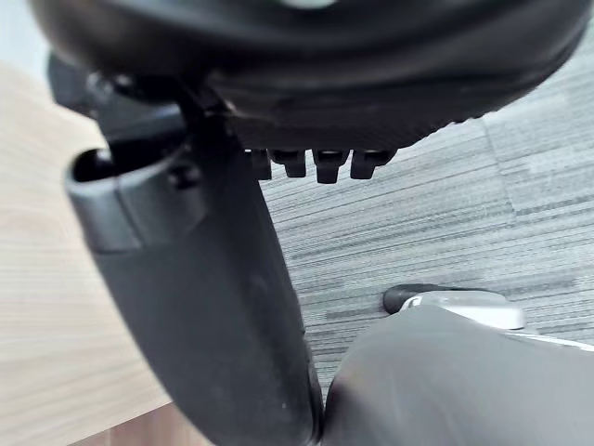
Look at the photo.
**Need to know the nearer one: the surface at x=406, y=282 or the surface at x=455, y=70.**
surface at x=455, y=70

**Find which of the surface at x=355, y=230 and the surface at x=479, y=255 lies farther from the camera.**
surface at x=355, y=230

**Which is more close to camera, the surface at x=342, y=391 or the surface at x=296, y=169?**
surface at x=342, y=391

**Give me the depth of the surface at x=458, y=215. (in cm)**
56.3

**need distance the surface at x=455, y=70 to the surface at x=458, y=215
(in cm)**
59.3

